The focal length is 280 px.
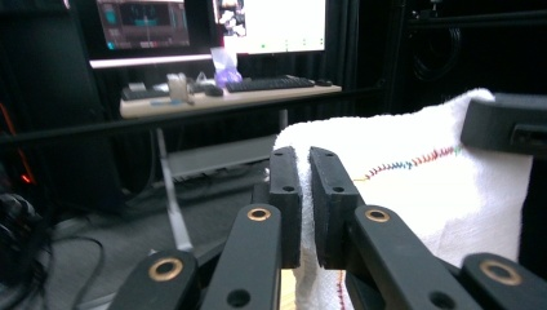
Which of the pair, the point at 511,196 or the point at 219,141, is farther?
the point at 219,141

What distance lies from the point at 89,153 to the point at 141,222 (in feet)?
1.65

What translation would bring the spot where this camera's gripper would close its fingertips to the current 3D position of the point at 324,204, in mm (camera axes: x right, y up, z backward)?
(4, -7, 34)

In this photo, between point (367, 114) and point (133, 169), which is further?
point (133, 169)

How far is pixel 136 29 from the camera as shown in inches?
50.35

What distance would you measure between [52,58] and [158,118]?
768mm

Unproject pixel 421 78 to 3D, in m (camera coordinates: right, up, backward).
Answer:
(0.702, 0.360, -1.310)

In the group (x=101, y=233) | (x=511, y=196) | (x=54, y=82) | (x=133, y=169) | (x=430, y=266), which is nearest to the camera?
(x=430, y=266)

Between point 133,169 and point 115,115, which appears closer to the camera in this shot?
point 115,115

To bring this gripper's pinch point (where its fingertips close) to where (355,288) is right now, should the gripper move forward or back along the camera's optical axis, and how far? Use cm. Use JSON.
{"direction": "back", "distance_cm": 4.4}

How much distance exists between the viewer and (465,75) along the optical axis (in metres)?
1.14

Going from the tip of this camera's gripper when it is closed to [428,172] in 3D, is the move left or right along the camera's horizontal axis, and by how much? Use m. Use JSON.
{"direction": "right", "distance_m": 0.055}

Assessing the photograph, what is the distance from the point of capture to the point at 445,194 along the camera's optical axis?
11.5 centimetres

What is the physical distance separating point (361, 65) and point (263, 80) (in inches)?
20.01

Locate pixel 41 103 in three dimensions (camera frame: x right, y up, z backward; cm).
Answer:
(-117.0, 25.6, -140.5)

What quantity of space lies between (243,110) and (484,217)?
999 mm

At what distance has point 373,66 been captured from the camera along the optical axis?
4.551ft

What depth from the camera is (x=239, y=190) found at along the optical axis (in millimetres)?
1939

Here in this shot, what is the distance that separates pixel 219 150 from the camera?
173.8 centimetres

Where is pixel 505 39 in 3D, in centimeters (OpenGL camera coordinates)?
(83.7, 41.4, -99.7)

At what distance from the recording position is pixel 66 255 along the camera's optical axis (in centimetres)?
140.7

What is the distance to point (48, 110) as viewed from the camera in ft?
4.61

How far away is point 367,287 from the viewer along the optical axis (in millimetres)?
66

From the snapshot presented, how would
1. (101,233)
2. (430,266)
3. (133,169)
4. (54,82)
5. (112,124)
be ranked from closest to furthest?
(430,266)
(112,124)
(54,82)
(101,233)
(133,169)

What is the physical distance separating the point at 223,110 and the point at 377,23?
2.815 feet

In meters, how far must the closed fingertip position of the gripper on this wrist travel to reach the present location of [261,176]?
2.01

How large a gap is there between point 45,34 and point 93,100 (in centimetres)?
35.5
